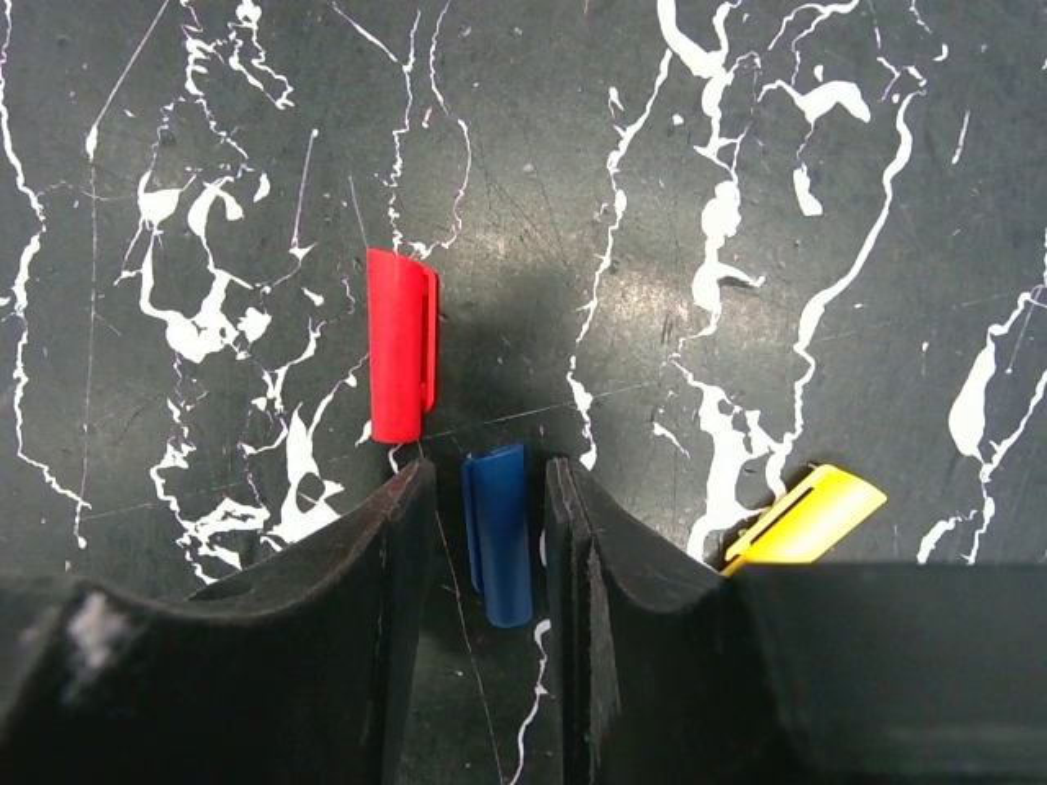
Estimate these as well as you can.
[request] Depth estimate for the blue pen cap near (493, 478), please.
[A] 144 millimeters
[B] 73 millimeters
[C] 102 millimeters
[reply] [A] 144 millimeters
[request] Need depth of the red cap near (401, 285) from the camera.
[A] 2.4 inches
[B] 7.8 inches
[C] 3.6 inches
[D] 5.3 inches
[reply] [D] 5.3 inches
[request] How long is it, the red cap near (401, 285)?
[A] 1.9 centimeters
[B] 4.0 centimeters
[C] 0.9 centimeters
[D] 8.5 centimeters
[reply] [B] 4.0 centimeters
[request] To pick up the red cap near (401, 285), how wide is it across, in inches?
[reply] 0.6 inches.
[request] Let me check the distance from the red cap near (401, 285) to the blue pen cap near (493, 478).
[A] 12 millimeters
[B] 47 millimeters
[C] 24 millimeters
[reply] [B] 47 millimeters
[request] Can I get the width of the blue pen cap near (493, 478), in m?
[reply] 0.014 meters.
